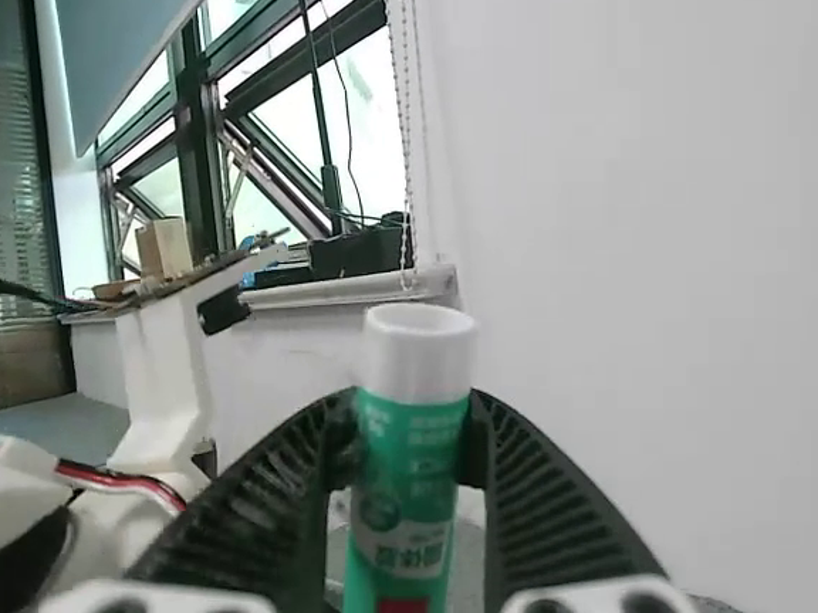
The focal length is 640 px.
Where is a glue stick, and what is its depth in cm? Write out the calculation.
Pixel: (408, 450)
Opposite edges: (360, 456), (457, 464)
Apparent size = sqrt((457 - 360)^2 + (464 - 456)^2) = 97 px
Real size: about 1.8 cm
Distance = focal length * real size / apparent size = 640 * 1.8 / 97 = 11.9 cm
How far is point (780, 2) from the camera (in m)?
0.40
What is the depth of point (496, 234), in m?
0.60
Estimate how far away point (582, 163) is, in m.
0.52
